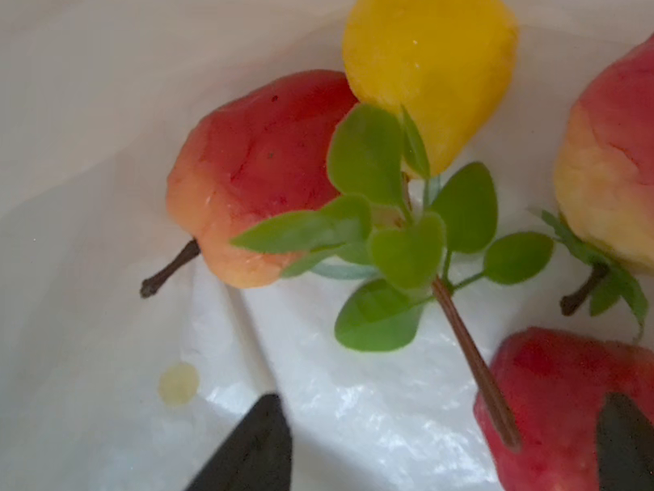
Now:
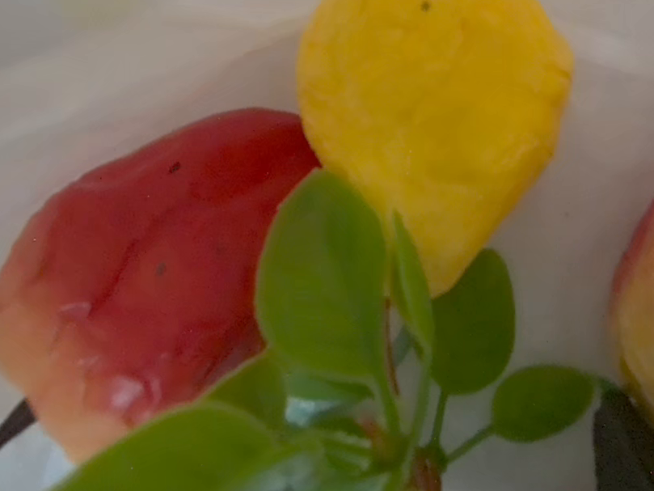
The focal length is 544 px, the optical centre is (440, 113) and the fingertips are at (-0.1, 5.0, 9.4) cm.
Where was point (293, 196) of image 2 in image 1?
[345, 119]
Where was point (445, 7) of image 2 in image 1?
out of view
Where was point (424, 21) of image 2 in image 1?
[416, 3]
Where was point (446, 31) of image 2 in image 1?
[430, 8]
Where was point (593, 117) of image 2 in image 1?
[549, 65]
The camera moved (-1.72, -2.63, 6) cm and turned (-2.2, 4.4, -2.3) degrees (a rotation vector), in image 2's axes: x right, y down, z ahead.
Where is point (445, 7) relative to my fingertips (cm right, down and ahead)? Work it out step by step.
Match in image 1: out of view, so can't triangulate
Depth: about 10.4 cm
Right of the camera = (x - centre x) * depth / focal length = (445 - 440) * 10.4 / 544 = 0.1 cm
Down from the camera = (y - centre y) * depth / focal length = (7 - 113) * 10.4 / 544 = -2.0 cm
Offset = (right, down, depth) - fingertips = (0.1, -2.0, 10.4) - (-0.1, 5.0, 9.4) = (0.2, -7.0, 1.0) cm
Between the fingers? no
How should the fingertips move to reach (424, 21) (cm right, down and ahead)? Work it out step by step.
Match in image 1: (416, 3)
Lens distortion: small, but non-square pixels can throw off triangulation
Depth: about 10.3 cm
Right of the camera = (x - centre x) * depth / focal length = (424 - 440) * 10.3 / 544 = -0.3 cm
Down from the camera = (y - centre y) * depth / focal length = (21 - 113) * 10.3 / 544 = -1.7 cm
Offset = (right, down, depth) - fingertips = (-0.3, -1.7, 10.3) - (-0.1, 5.0, 9.4) = (-0.2, -6.7, 0.9) cm
Between the fingers? no
